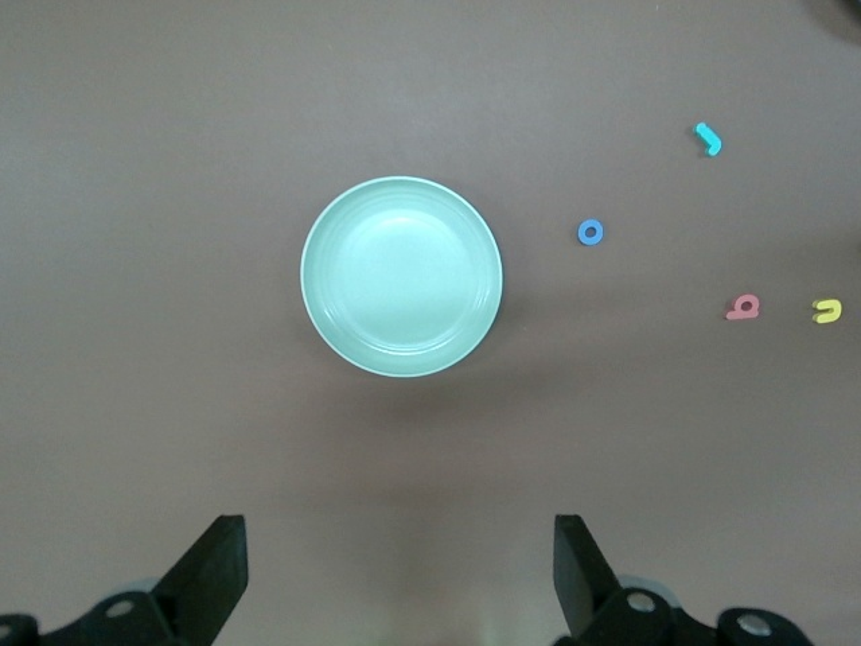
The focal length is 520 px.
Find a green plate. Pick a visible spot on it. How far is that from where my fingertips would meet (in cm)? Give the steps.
Where the fingertips would meet: at (402, 526), depth ≈ 16.4 cm
Green plate: at (401, 265), depth ≈ 52.8 cm
Ahead = object depth - fingertip depth = 52.8 - 16.4 = 36.4 cm
Right of the fingertips ≈ -2.3 cm
Down from the fingertips ≈ -12.6 cm
Distance = √(ahead² + right² + down²) = √(36.4² + (-2.3)² + (-12.6)²) = 38.6 cm
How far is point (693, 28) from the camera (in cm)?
47.5
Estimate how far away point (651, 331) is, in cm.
54.2
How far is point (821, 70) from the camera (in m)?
0.481
